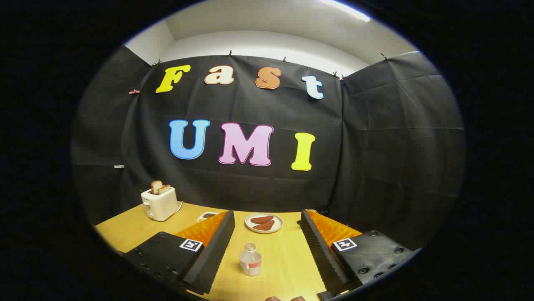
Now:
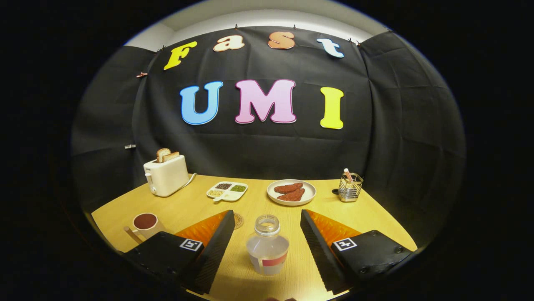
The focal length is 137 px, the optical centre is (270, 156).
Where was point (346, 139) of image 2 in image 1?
[313, 178]
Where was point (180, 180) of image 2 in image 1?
[171, 208]
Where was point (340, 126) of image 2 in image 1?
[308, 168]
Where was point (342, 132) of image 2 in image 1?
[310, 173]
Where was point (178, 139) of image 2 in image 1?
[166, 169]
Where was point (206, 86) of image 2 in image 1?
[194, 122]
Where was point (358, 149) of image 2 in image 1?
[324, 185]
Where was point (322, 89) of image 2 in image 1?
[296, 135]
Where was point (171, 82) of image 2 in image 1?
[161, 108]
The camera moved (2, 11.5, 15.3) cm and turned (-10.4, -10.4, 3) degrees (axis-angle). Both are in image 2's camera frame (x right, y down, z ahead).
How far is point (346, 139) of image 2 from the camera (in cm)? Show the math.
In image 1: (313, 178)
Lens distortion: too large to triangulate
Estimated depth ≈ 75.9 cm
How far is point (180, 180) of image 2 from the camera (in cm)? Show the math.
In image 1: (171, 208)
Lens distortion: too large to triangulate
Estimated depth ≈ 54.3 cm
